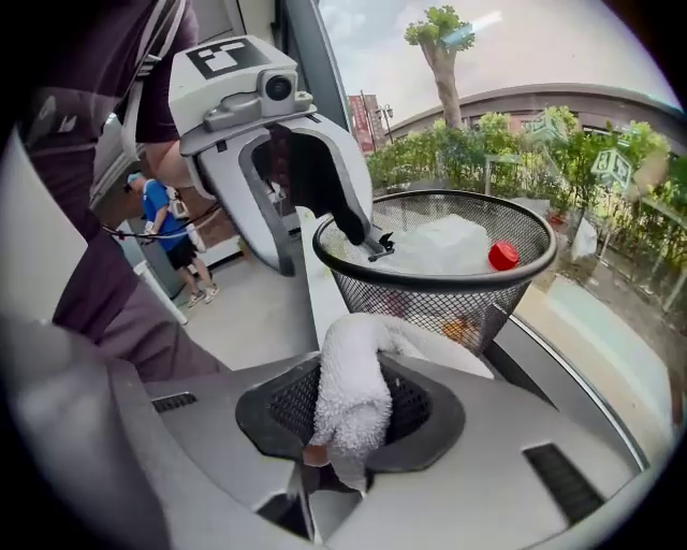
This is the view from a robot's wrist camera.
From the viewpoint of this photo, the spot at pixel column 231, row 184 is 0.074 metres away.
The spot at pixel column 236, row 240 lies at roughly 2.054 metres from the camera.
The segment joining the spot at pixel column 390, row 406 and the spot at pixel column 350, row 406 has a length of 0.021 metres.
